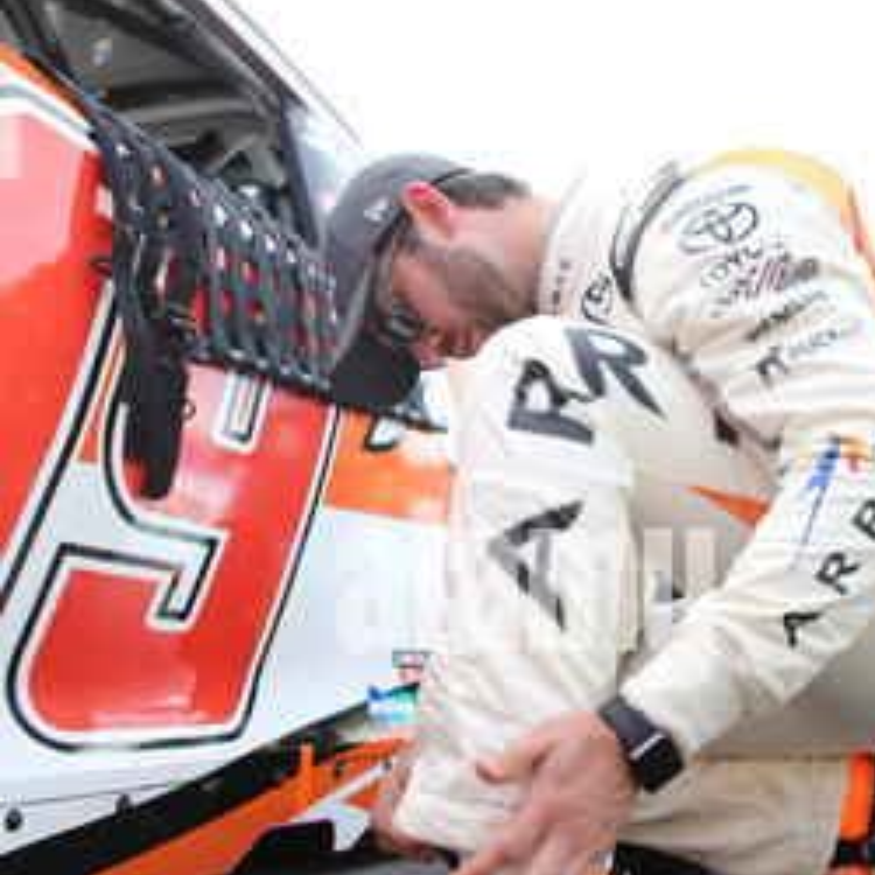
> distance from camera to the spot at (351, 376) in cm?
Roughly 118.6 centimeters
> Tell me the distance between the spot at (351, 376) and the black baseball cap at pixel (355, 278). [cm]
Roughly 9.1 centimeters
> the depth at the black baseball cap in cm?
Roughly 113.6 centimeters
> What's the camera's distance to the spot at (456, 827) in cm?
Roughly 82.0 centimeters
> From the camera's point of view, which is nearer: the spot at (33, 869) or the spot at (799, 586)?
The spot at (799, 586)
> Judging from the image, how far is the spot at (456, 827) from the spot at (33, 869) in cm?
Roughly 36.9 centimeters
